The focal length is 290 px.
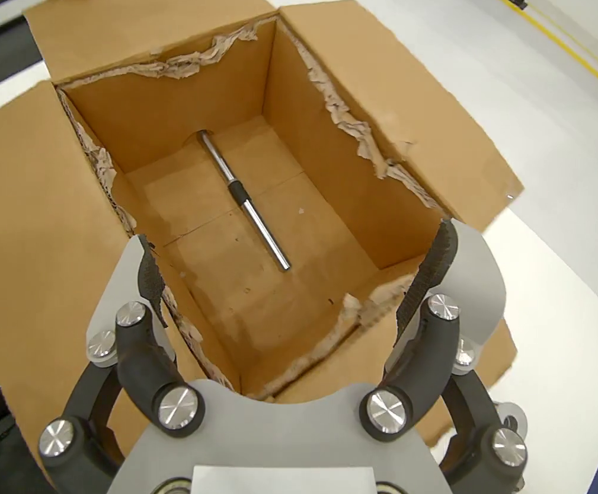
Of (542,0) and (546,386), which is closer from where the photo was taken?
(546,386)

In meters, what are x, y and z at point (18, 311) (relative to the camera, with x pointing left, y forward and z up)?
(0.195, 0.191, -0.045)

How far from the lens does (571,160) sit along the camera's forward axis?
1.44m

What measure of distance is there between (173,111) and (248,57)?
0.11m

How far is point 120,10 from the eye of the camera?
26.1cm

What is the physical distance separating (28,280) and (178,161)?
246 mm

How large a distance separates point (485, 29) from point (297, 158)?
7.029 feet

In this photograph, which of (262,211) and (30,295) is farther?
(262,211)

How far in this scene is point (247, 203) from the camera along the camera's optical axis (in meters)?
0.38

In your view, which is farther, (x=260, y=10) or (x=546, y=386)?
(x=546, y=386)

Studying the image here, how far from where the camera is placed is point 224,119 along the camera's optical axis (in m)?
0.39

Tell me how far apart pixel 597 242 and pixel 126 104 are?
77.54 inches

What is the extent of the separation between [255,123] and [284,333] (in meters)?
0.31

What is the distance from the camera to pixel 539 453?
0.37 meters

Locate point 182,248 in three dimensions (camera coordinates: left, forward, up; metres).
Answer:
(0.152, 0.366, -0.003)

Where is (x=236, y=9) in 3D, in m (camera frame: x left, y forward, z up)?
(0.070, 0.280, 0.259)

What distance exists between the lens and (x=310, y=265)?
0.38m

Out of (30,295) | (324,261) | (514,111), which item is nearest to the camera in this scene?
(30,295)

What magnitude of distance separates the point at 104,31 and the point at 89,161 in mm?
148

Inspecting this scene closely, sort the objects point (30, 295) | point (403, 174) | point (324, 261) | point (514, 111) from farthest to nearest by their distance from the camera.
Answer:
point (514, 111)
point (324, 261)
point (403, 174)
point (30, 295)

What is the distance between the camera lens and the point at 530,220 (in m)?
1.27

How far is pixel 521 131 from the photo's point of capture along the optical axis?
142.2 centimetres

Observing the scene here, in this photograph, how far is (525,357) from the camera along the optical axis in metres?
0.40
